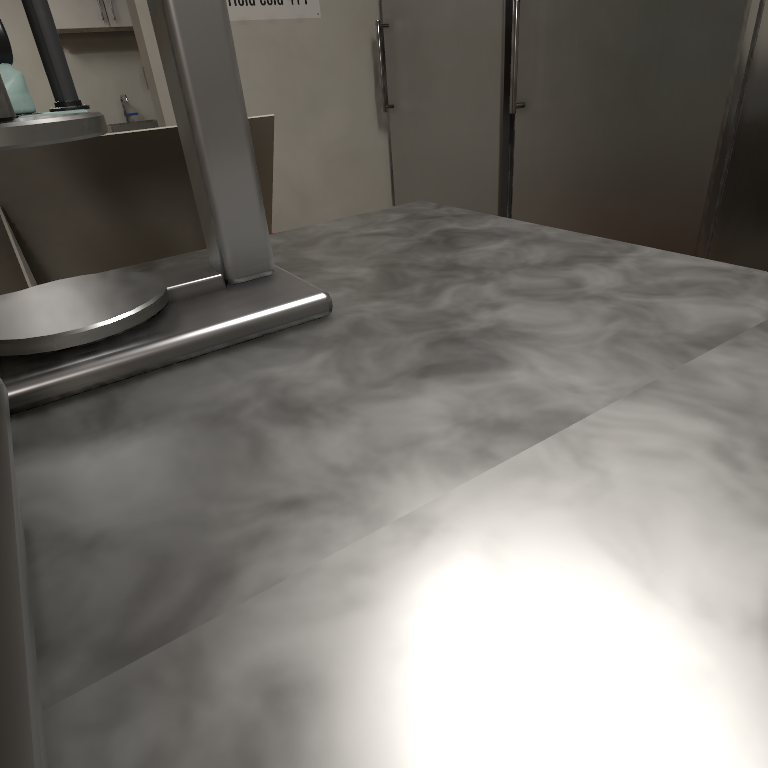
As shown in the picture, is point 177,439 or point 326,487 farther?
point 177,439

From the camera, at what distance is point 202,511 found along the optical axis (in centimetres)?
23.9

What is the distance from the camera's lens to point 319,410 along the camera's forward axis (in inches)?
11.95

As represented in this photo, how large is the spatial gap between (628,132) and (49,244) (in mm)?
1525

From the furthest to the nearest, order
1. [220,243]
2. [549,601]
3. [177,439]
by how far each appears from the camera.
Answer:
[220,243]
[177,439]
[549,601]

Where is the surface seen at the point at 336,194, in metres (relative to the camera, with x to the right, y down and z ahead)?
(-0.221, -0.884, 2.536)

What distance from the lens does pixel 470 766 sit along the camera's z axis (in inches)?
5.65

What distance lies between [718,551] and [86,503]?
26.3cm

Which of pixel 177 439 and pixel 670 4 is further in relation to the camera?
pixel 670 4

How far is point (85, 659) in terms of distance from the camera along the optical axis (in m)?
0.180

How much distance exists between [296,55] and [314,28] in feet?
0.431

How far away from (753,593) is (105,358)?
0.350m

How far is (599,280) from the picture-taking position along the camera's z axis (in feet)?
1.453

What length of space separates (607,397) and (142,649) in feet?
0.797

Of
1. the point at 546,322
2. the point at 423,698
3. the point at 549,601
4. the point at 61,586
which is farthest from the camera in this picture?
the point at 546,322

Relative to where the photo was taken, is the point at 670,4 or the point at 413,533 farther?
the point at 670,4

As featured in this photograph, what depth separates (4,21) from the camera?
4.234 meters

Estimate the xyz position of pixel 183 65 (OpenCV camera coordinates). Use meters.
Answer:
(-0.133, -0.212, 0.362)

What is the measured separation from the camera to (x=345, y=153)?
2484 millimetres

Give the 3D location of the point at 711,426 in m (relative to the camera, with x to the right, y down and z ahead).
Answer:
(0.158, 0.021, 0.262)

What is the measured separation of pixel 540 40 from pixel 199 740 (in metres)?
2.014

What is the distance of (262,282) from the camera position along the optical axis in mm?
444

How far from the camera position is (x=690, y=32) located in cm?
134.7
